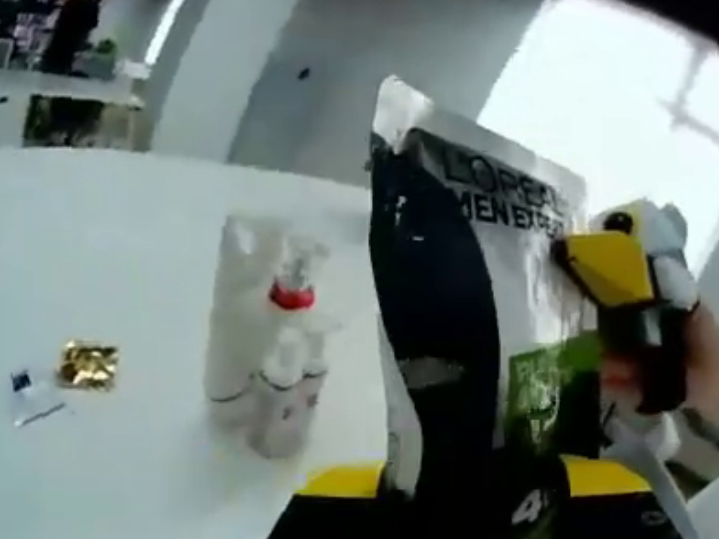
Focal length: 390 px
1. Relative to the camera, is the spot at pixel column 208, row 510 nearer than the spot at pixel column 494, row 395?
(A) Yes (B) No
B
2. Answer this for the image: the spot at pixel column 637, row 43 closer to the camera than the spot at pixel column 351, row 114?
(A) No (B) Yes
B
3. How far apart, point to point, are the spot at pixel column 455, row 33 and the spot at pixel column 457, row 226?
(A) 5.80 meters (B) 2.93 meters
B
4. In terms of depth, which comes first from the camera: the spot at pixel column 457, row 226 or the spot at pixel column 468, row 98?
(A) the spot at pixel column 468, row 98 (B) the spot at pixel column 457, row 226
B
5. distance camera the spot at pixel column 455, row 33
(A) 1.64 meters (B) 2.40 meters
B
